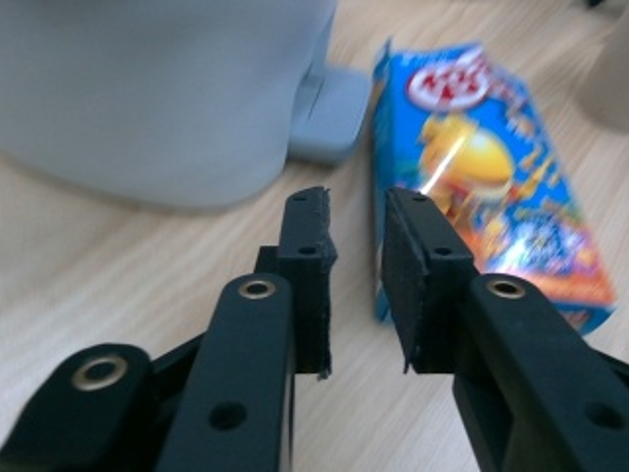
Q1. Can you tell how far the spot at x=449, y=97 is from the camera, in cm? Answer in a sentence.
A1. Measured from the camera, the spot at x=449, y=97 is 21.8 cm away.

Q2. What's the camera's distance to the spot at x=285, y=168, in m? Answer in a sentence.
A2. The depth of the spot at x=285, y=168 is 0.244 m.

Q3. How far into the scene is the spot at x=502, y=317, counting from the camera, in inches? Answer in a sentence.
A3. From the viewpoint of this photo, the spot at x=502, y=317 is 2.7 in away.

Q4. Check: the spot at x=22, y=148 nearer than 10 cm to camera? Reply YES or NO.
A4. NO

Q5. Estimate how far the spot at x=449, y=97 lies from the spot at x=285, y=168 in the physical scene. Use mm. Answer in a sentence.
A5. A string stretched from the spot at x=285, y=168 to the spot at x=449, y=97 would measure 96 mm.

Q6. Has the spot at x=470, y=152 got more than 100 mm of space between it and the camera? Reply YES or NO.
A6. YES

